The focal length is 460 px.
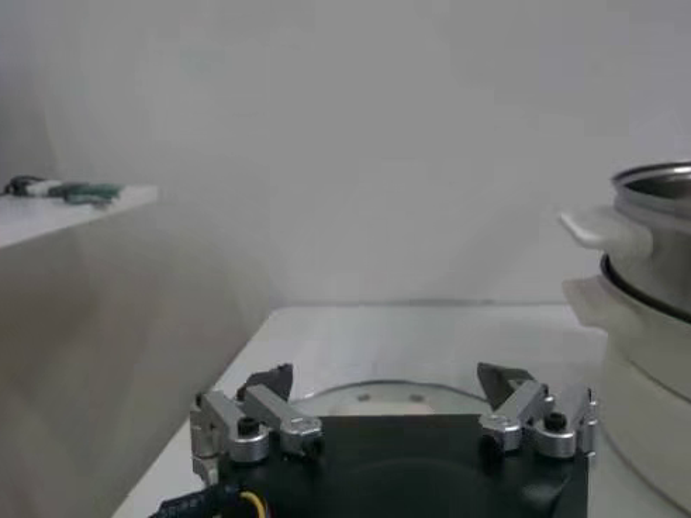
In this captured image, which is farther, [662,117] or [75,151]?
[75,151]

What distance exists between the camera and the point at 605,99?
0.573 meters

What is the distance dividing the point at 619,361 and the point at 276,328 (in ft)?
1.434

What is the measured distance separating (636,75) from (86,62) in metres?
0.747

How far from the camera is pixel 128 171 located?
714 millimetres

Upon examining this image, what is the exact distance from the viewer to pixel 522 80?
58.4 centimetres

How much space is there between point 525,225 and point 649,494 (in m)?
0.380

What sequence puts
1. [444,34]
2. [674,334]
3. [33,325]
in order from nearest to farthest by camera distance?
[674,334], [444,34], [33,325]

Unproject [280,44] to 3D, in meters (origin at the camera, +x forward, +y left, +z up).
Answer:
(0.624, 0.086, 0.287)

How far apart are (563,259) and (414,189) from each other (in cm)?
23.4

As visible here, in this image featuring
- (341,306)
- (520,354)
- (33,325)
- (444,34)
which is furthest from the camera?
(33,325)

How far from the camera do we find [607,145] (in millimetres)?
588

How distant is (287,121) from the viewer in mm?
653

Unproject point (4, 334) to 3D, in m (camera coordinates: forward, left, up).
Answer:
(0.829, 0.600, -0.133)

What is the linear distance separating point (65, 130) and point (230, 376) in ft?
1.547

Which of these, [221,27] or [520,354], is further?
[221,27]

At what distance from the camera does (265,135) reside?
0.664 metres

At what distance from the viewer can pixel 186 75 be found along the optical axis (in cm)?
65.8

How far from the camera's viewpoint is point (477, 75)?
591 millimetres

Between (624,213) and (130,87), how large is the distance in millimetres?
657

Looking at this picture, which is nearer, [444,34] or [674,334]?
[674,334]

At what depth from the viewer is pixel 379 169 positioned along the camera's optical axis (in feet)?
2.132

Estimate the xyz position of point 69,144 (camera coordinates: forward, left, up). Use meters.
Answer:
(0.719, 0.421, 0.175)
